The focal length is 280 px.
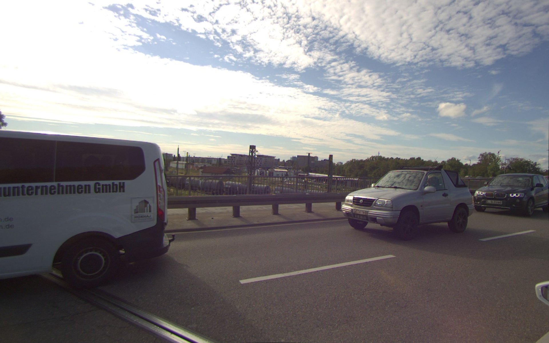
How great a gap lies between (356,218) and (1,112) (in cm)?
6845

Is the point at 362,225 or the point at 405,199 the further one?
the point at 362,225

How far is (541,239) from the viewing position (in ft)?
21.5

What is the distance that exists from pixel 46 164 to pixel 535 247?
8713 mm

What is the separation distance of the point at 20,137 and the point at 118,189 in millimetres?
1202

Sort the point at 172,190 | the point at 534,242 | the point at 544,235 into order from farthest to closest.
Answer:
the point at 544,235 → the point at 534,242 → the point at 172,190

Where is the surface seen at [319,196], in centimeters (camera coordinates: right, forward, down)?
(150, 976, 76)

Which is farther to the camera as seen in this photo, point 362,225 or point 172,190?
point 362,225

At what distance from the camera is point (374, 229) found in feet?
24.1

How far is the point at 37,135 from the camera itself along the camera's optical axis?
11.2 ft

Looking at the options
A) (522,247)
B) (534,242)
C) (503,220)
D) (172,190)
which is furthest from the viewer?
(503,220)

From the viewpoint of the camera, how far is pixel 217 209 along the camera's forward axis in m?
9.23

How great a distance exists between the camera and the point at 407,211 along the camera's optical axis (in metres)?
6.60

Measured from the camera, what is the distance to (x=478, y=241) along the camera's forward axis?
6.30m

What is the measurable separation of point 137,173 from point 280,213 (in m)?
5.49

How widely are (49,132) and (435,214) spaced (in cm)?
794

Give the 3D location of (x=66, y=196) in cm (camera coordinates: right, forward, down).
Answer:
(-259, 347, 27)

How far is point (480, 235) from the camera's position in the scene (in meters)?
7.00

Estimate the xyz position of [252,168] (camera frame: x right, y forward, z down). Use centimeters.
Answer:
(-195, 2308, -40)

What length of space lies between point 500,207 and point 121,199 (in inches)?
610

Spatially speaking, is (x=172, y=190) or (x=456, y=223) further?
(x=456, y=223)

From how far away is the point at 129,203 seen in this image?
3.79 m

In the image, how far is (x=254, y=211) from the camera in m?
9.09
